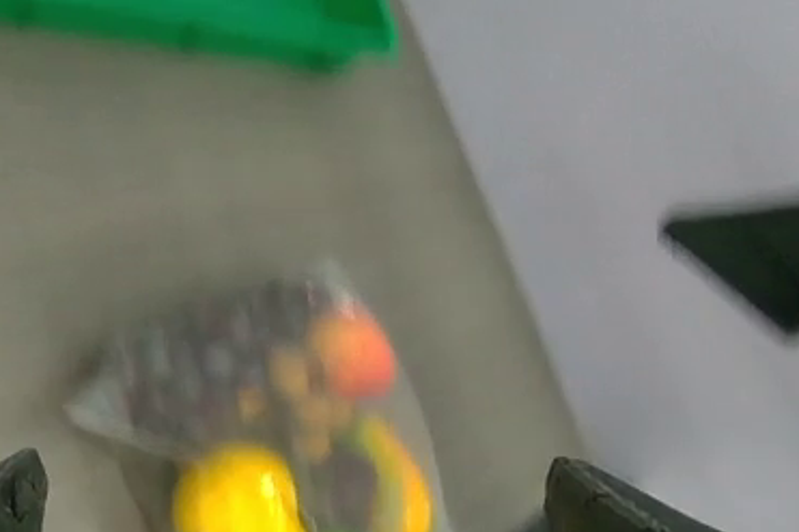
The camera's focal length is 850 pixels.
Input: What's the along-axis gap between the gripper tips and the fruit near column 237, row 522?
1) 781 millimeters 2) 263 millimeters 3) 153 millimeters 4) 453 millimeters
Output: 3)
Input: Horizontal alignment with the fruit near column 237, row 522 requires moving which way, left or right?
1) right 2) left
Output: 2)
